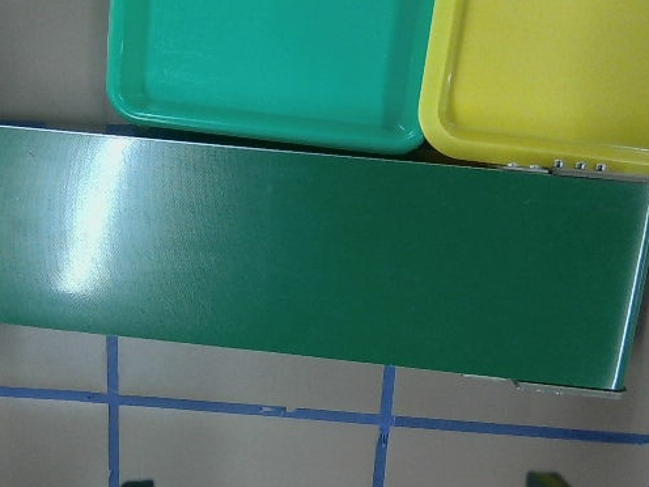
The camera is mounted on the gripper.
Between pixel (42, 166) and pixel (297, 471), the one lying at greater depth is pixel (297, 471).
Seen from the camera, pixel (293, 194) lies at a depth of 433 mm.
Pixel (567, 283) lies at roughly 437 mm from the camera.
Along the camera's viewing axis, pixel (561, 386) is 447 mm out.
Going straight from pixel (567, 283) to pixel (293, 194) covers 202 mm.
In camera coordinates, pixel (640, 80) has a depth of 481 mm.
